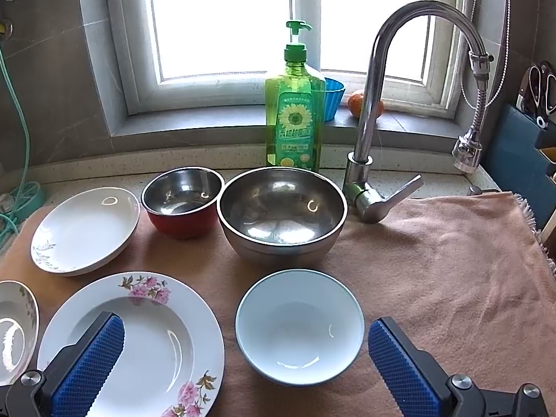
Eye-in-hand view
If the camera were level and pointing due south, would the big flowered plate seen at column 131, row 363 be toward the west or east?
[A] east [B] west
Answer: [A] east
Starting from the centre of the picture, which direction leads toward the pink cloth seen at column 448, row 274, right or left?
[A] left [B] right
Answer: [B] right
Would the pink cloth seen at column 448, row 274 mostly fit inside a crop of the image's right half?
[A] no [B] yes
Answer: [B] yes
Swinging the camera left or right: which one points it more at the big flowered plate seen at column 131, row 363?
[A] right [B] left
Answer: [B] left
